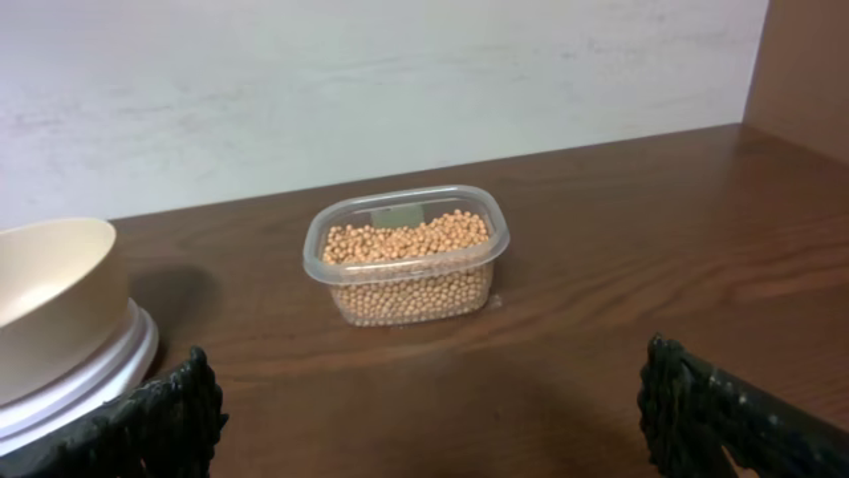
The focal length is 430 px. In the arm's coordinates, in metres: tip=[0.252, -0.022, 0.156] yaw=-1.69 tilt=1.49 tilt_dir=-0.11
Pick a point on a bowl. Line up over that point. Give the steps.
Bowl: at (40, 252)
Spot straight below the gripper: below the image
Gap right in the image ≈ -0.328 m
Gap up in the image ≈ 0.236 m
Image right, in the arm's axes = (cos(yaw), sin(yaw)) = (cos(-1.69), sin(-1.69)) = (-0.119, -0.993)
Image up, in the arm's axes = (-sin(yaw), cos(yaw)) = (0.993, -0.119)
Move = gap right × image right + gap up × image up = -0.328 × (-0.119, -0.993) + 0.236 × (0.993, -0.119) = (0.273, 0.298) m
Target = tip + move = (0.252, -0.022) + (0.273, 0.298) = (0.525, 0.276) m
Length of the move = √(0.273² + 0.298²) = 0.404 m
Lined up before moving (within 0.02 m)? 0.404 ≥ 0.02, so no
